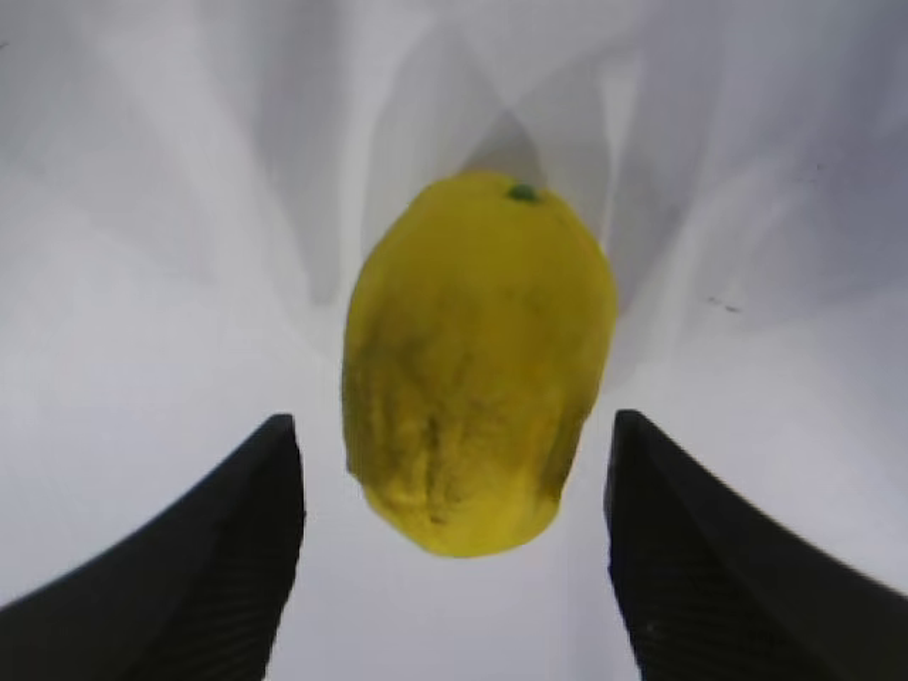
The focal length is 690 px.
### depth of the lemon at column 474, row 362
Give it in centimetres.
~10 cm

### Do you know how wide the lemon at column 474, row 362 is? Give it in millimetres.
~41 mm

